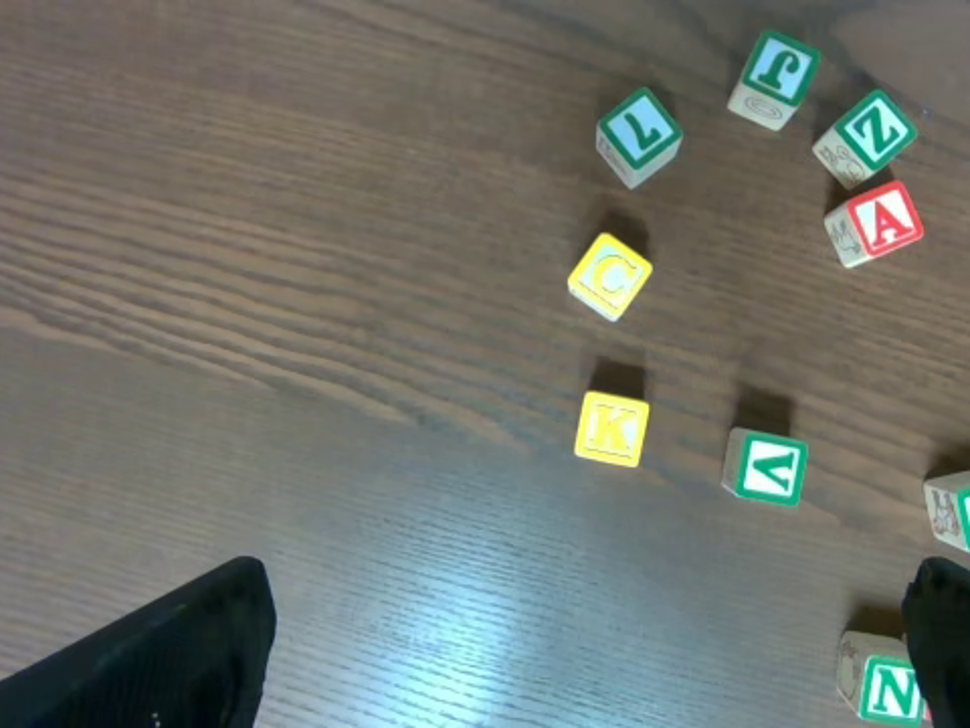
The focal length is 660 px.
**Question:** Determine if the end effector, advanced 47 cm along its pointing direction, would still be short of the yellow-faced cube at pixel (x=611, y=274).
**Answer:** No

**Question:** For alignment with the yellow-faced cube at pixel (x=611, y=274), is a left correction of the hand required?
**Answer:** No

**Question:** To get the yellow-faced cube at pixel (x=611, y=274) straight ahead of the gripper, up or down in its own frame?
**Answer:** Down

